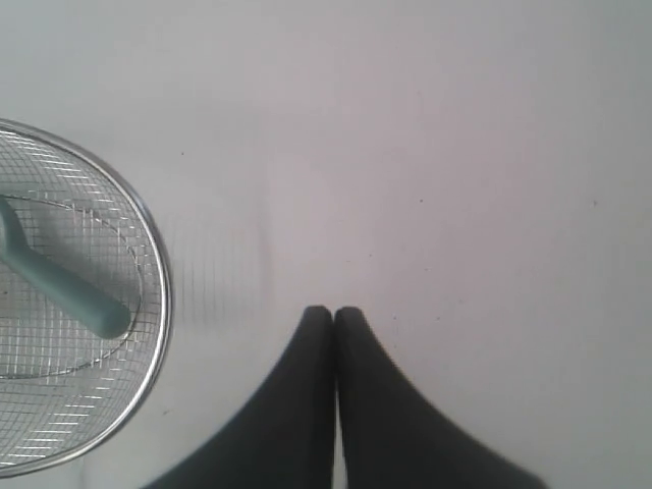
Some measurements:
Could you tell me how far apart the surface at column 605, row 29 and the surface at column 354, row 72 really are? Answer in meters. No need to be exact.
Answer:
0.15 m
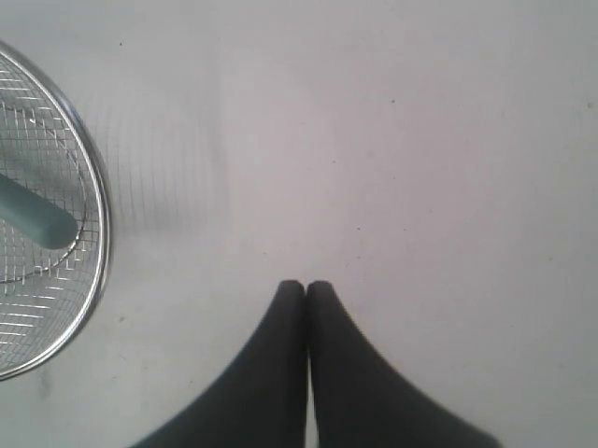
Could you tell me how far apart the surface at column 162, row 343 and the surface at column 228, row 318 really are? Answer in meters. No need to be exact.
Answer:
0.05 m
